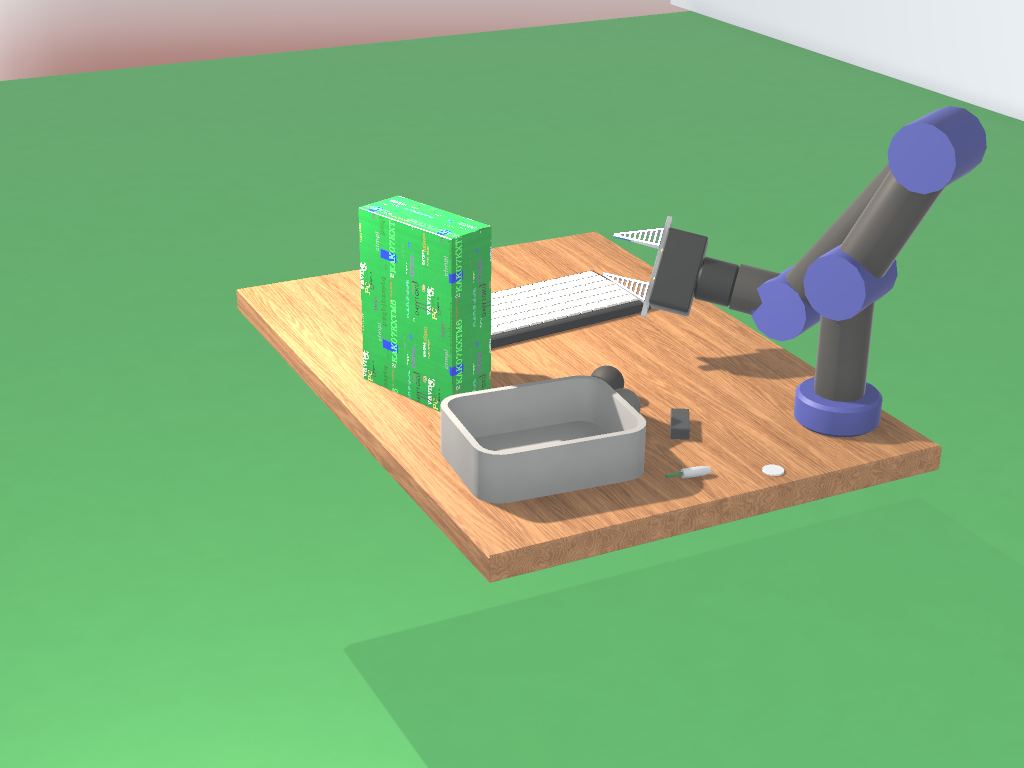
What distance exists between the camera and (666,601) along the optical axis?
109.53 inches

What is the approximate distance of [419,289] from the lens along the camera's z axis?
181.4cm

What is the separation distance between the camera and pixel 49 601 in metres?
2.76

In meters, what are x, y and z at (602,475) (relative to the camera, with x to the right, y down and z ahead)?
(0.092, 0.093, 1.694)

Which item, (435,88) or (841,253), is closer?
(841,253)

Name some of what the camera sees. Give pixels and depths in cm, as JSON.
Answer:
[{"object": "bin", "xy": [541, 425], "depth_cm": 181.4}, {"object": "box", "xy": [425, 300], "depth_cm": 181.2}]

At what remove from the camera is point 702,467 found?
1716 millimetres

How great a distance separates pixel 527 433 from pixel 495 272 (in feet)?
1.63

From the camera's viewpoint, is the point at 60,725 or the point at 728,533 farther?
the point at 728,533

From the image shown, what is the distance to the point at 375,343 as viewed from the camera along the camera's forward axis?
189.6 cm

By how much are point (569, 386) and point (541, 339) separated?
244 mm

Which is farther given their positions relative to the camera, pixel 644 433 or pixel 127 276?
pixel 127 276

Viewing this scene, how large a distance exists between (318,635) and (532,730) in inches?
16.61

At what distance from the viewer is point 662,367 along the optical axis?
6.462ft

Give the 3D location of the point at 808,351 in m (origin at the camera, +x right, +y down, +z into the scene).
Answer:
(0.667, -0.073, 3.743)

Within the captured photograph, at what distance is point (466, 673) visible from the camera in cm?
258.6

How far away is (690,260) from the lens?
1921 millimetres

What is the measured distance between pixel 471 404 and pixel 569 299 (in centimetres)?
38.9
